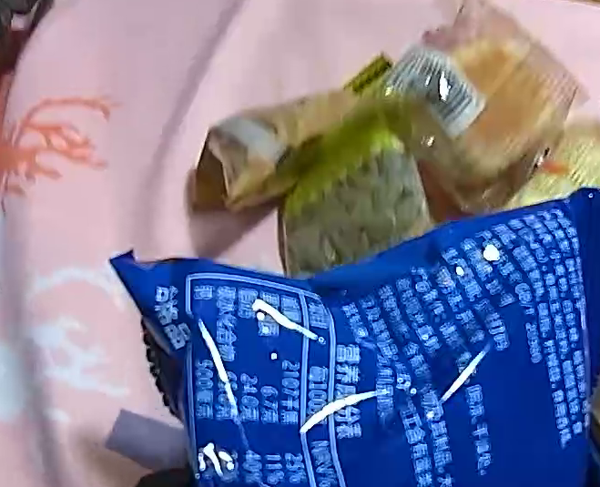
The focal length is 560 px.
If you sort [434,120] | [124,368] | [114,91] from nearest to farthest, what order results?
[434,120] → [124,368] → [114,91]

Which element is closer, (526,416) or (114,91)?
(526,416)

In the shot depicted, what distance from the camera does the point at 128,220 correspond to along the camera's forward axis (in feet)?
0.91

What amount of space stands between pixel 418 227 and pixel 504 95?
0.07 m

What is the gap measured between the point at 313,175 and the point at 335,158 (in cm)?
1.5

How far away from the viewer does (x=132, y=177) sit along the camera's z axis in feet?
0.97

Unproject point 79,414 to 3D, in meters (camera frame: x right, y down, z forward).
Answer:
(-0.096, 0.070, 0.217)

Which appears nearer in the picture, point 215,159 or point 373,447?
point 373,447

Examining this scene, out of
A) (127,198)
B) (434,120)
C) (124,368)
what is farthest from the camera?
(127,198)

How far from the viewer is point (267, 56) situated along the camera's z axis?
0.33 metres

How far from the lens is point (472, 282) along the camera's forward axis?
0.09 m

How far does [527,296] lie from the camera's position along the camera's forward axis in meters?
0.09

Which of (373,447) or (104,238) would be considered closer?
(373,447)

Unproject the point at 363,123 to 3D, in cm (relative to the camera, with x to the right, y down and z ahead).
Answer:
(2.4, -4.8, 21.8)

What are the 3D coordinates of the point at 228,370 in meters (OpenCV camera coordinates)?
(-0.011, 0.018, 0.080)

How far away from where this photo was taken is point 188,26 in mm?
364

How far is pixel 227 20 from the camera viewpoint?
360mm

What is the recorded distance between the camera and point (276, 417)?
3.08 inches

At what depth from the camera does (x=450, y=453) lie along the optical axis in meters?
0.08

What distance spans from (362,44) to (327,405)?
29.3 centimetres

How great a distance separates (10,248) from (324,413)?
0.793ft

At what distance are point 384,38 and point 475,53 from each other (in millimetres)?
136

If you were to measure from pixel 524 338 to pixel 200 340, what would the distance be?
0.170 feet
